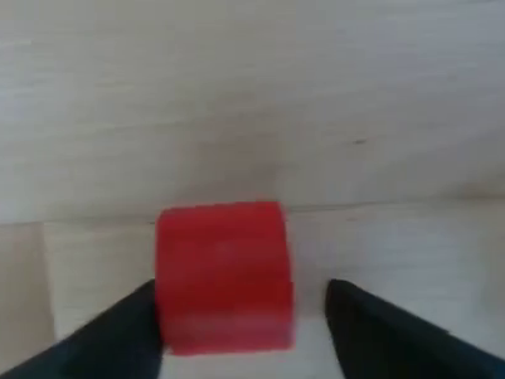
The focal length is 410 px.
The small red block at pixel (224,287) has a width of 27 mm.
